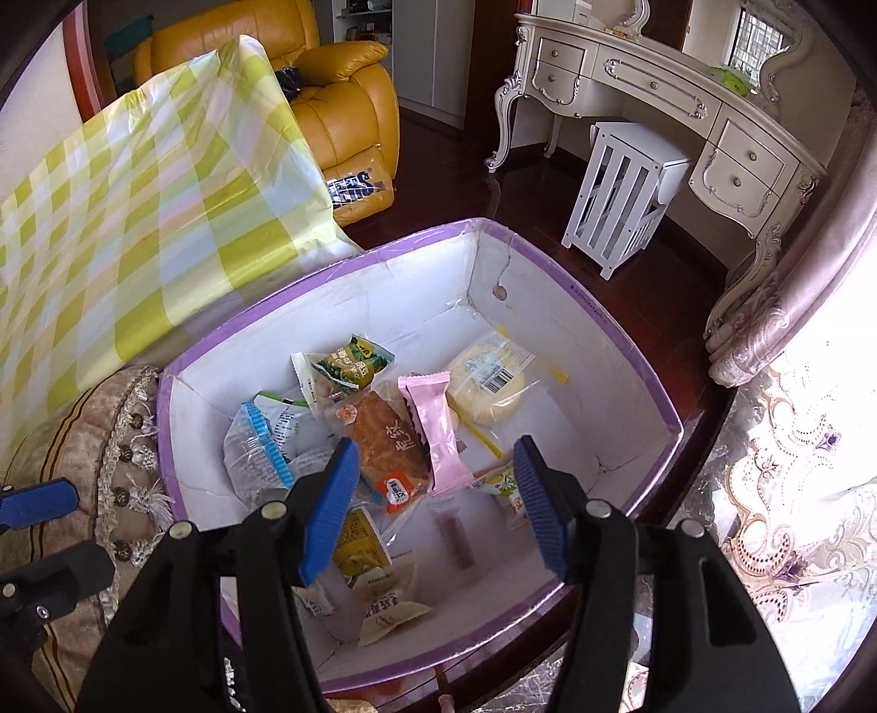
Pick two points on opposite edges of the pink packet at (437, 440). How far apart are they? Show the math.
Real size ~ 8.3 cm
Edge pixels: (422, 375), (450, 492)
Size in pixels = sqrt((450 - 422)**2 + (492 - 375)**2) = 120 px
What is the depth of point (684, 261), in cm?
118.1
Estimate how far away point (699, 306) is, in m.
1.043
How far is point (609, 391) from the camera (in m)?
0.245
